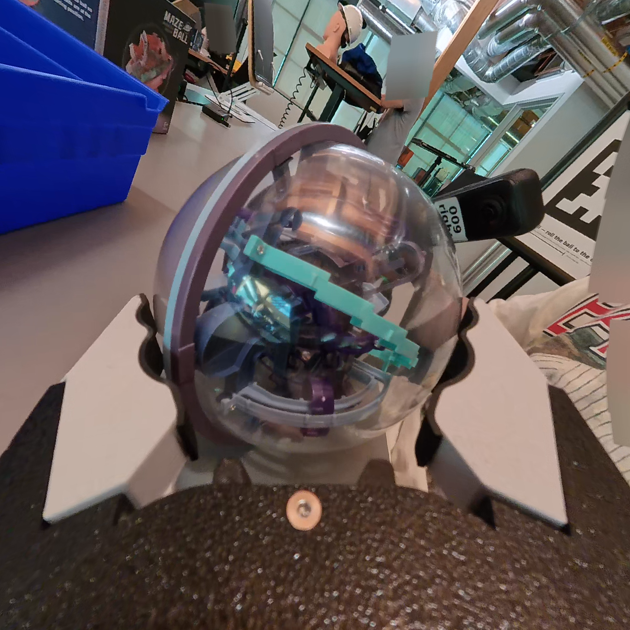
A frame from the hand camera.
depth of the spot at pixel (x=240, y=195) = 4 inches
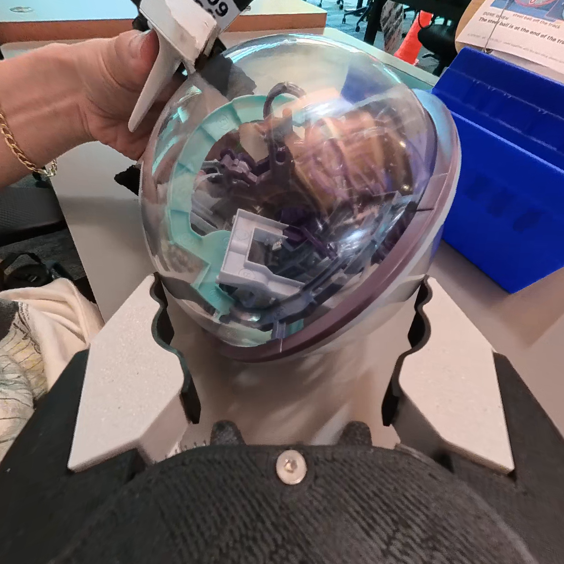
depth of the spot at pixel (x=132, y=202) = 10 inches
